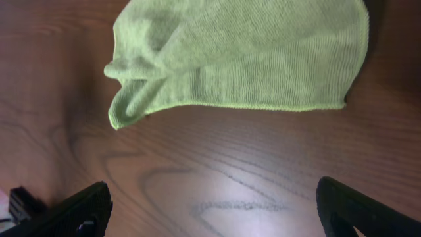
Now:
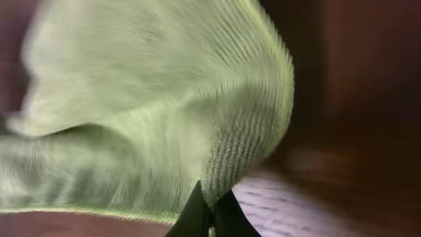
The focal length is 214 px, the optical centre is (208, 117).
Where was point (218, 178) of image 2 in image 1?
moved
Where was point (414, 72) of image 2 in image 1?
out of view
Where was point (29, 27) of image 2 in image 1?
out of view
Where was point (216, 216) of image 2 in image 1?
on the gripper
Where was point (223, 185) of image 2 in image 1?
on the gripper
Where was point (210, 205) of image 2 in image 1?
on the gripper
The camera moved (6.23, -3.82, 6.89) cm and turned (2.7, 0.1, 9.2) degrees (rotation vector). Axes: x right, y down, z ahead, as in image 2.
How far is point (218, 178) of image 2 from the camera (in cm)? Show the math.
Match in image 1: it moved, so can't triangulate
Depth by eye ≈ 8.5 cm
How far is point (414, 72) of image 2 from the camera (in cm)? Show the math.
Match in image 1: out of view, so can't triangulate
Depth by eye ≈ 7.9 cm
